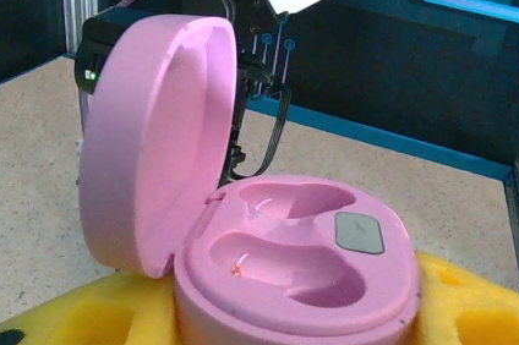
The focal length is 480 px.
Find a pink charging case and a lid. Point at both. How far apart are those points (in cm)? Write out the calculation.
Pink charging case: at (294, 267), depth ≈ 7.6 cm
Lid: at (131, 203), depth ≈ 5.6 cm
Gap across the image ≈ 2.4 cm
Depth gap = 7.6 - 5.6 = 2.0 cm
Total distance = sqrt(gap across the image^2 + depth gap^2) = sqrt(2.4^2 + 2.0^2) = 3.1 cm
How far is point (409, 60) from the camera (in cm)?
68.1
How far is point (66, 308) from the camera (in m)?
0.065
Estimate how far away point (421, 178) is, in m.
0.623
